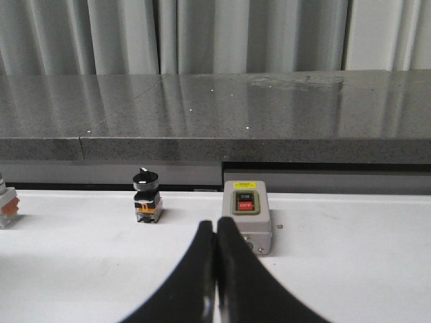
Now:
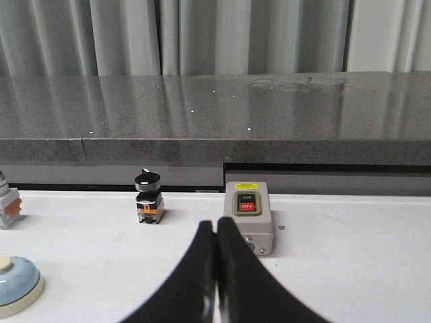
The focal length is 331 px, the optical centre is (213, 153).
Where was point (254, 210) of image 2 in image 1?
[253, 209]
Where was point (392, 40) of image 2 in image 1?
[390, 39]
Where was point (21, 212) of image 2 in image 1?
[18, 212]
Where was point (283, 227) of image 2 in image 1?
[282, 226]
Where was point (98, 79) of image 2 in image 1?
[96, 77]
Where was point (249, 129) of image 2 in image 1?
[247, 128]
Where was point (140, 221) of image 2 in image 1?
[138, 220]
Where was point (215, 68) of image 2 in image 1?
[214, 67]
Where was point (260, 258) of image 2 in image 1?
[259, 257]
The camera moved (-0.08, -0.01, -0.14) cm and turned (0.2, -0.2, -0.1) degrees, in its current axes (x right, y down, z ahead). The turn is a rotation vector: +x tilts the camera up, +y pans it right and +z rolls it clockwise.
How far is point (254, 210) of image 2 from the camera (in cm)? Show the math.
Match in image 1: (253, 209)
Lens distortion: small
Without the rotation = (253, 209) rotated by (-0.2, 0.2, 0.1) degrees = (254, 210)
Parallax in x = 254 - 254 = 0 px, too small to triangulate
Depth by eye ≈ 39.8 cm
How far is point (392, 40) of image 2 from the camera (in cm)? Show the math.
Match in image 1: (390, 39)
Lens distortion: small
Without the rotation = (390, 39) rotated by (-0.2, 0.2, 0.1) degrees = (391, 40)
Parallax in x = 391 - 392 = -1 px, too small to triangulate
Depth by eye ≈ 98.2 cm
